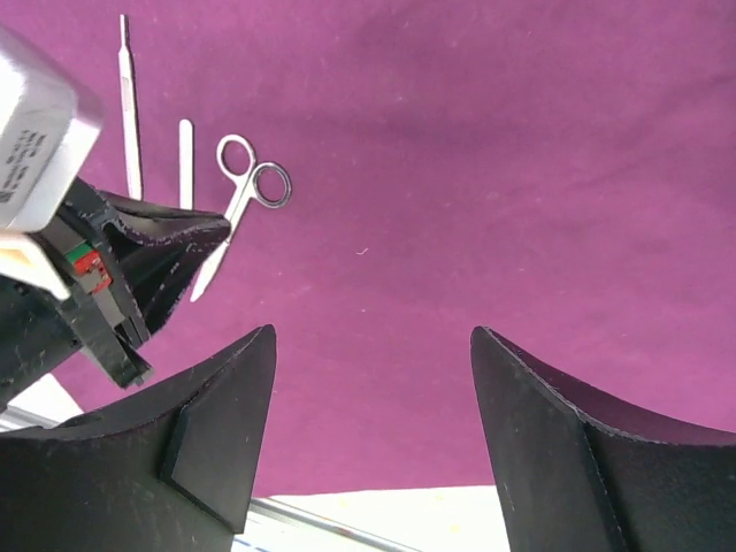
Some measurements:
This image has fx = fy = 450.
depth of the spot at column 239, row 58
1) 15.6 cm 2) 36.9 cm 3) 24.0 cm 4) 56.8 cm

3

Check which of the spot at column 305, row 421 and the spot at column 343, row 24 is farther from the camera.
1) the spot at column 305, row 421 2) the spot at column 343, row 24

1

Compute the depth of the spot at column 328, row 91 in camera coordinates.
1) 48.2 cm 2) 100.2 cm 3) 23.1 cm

3

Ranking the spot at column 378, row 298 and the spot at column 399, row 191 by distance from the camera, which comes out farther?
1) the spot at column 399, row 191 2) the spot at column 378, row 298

2

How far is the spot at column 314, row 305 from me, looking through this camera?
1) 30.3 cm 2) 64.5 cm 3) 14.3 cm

1

